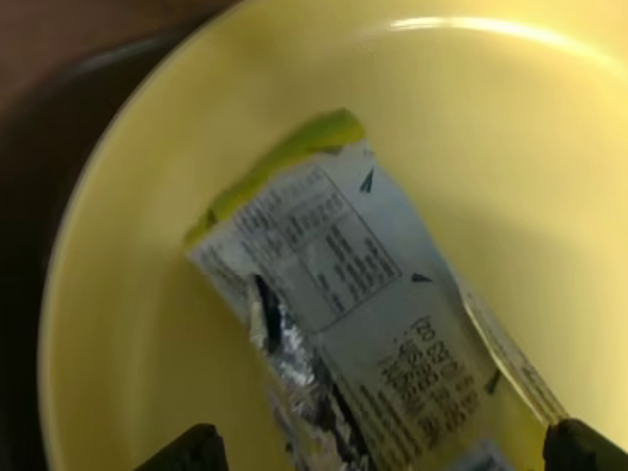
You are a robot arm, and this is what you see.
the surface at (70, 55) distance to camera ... 167 millimeters
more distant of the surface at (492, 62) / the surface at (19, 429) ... The surface at (492, 62)
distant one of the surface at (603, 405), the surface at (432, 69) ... The surface at (432, 69)
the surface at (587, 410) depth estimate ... 124 millimeters
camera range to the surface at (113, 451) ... 119 millimeters
